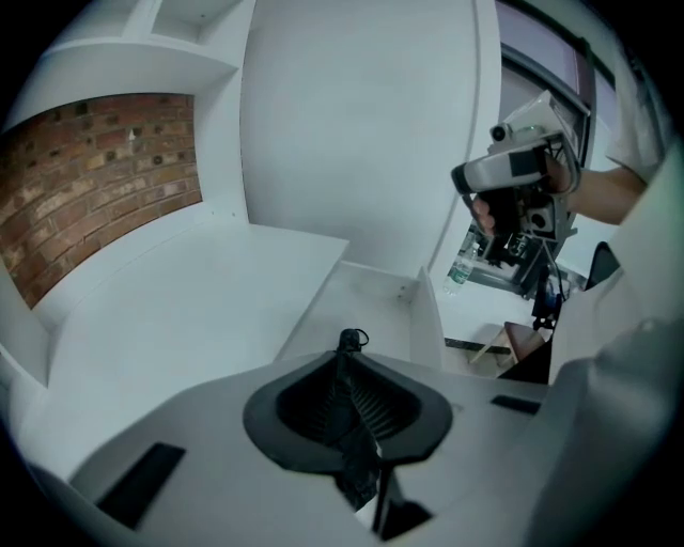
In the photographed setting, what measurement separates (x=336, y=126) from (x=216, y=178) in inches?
19.90

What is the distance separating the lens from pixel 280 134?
1.890 feet

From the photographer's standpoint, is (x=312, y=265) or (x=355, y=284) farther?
(x=355, y=284)

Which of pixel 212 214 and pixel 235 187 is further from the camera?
pixel 212 214

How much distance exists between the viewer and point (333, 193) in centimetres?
67.9

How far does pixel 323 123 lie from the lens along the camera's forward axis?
0.526 m

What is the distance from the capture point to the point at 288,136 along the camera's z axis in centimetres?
57.8

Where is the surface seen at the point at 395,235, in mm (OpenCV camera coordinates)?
(242, -168, 697)

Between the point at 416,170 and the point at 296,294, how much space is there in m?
0.647

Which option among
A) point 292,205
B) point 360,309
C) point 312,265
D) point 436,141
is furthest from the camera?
point 292,205

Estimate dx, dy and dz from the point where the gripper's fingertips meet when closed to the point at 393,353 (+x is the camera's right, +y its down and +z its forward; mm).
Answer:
(100, 116, 200)

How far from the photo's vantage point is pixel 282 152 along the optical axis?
2.039 feet

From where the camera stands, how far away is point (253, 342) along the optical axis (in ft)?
0.625

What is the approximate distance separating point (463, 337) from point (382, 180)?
1.014m

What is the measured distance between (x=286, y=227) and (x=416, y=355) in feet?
2.693

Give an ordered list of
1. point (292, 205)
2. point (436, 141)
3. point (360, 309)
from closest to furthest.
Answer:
point (360, 309), point (436, 141), point (292, 205)

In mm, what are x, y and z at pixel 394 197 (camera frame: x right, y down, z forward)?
(220, -317, 621)

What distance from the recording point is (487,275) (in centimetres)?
87.8

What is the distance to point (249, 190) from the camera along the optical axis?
770 mm

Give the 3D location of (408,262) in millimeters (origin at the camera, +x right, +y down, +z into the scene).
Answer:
(324, -51, 751)

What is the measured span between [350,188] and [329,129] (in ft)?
0.880

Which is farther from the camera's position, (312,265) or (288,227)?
(288,227)

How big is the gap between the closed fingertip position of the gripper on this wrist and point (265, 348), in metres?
0.138

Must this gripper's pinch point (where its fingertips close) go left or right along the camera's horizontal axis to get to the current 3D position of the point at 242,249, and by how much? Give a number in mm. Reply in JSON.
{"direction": "left", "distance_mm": 264}

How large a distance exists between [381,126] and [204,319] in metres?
0.800

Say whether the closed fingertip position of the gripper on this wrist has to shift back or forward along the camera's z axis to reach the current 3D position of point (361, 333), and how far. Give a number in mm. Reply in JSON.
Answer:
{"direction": "forward", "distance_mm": 237}

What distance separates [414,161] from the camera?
1.754 feet
